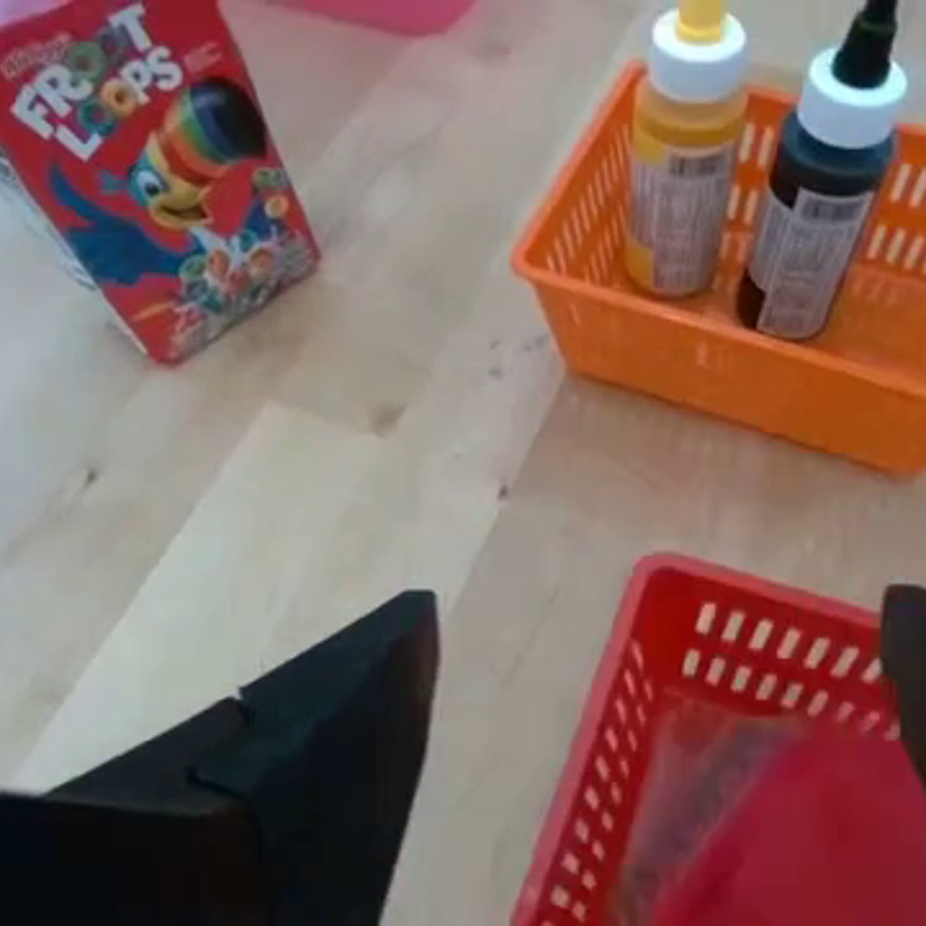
Operator: L/R offset to the red carton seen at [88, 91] from the tips? Answer in a sentence.
Robot: To line the gripper up with the red carton, it needs to move 14.5 centimeters to the left.
Operator: How far forward along the gripper's pointing direction does the red carton sit relative to the gripper's fingertips? Answer in a sentence.
Robot: The remaining forward travel before the fingers are even with the red carton is 15.1 centimeters.
Operator: As seen by the hand camera, should the hand move up or down to line up on the red carton? Answer in a sentence.
Robot: As shown by the wrist cam, the gripper reaches the red carton in aim by moving up.
